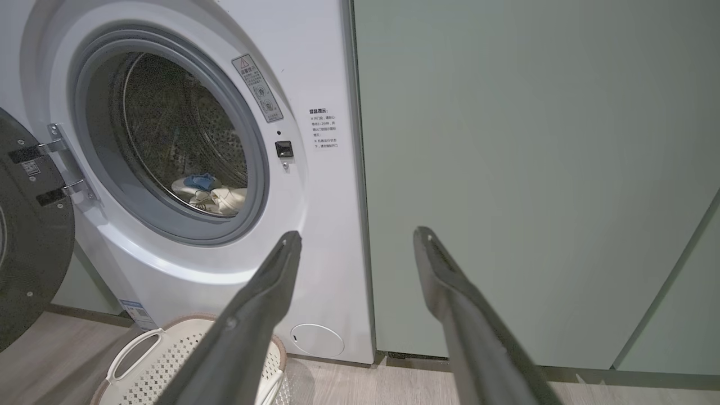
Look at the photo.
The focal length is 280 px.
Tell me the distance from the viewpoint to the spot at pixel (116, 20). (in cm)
32.5 centimeters
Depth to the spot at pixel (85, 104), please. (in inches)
15.7 inches
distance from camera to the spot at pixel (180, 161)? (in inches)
22.1 inches
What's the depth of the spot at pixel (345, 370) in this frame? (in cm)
59.1 centimeters
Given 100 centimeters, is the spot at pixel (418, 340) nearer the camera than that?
yes
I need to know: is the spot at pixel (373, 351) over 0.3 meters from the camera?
yes
